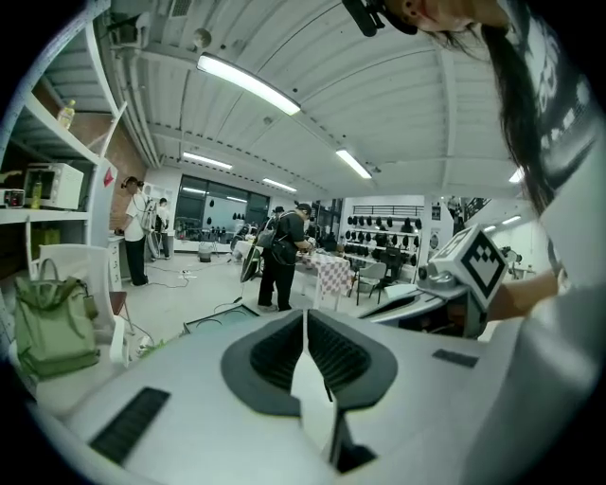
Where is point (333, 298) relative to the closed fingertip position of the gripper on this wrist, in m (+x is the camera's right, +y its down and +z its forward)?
(0.502, 0.938, 2.207)

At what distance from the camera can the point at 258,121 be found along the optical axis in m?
1.969

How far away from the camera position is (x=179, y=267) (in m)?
2.444

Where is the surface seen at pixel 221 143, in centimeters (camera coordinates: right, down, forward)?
(-187.0, -220.5, 259.5)

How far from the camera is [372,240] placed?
3616mm

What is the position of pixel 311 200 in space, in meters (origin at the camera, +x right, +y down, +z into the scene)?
(0.246, -1.410, 4.839)

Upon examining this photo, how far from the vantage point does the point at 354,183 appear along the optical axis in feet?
13.186

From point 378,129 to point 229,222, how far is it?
448.0 centimetres

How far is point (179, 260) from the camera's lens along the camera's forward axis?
2814mm

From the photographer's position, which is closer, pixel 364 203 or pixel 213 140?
pixel 213 140

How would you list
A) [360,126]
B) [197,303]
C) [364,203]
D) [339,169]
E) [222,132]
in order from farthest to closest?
[364,203] → [339,169] → [222,132] → [360,126] → [197,303]

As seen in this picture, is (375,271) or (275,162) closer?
(375,271)

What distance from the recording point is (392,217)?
3260 mm

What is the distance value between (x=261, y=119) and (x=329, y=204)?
3266mm

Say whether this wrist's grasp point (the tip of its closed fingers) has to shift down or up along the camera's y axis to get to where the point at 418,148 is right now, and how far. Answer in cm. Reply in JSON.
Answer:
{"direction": "up", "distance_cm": 168.4}

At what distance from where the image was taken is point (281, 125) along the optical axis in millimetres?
2054

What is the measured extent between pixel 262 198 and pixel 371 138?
3584 millimetres

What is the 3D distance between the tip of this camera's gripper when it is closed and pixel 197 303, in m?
2.123

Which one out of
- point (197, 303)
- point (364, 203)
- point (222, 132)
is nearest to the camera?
point (197, 303)

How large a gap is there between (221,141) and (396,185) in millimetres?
4579

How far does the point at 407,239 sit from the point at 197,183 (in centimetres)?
595.5

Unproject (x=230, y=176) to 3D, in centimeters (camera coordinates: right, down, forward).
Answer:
(-231.0, -202.9, 399.8)

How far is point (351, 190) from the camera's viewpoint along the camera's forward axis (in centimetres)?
424.2

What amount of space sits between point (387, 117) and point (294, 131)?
153.3 centimetres

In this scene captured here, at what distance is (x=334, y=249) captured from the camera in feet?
15.090

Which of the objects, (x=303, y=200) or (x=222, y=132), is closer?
(x=222, y=132)

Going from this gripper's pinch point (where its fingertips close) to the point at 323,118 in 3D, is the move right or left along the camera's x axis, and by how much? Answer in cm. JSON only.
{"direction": "right", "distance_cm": 29.1}
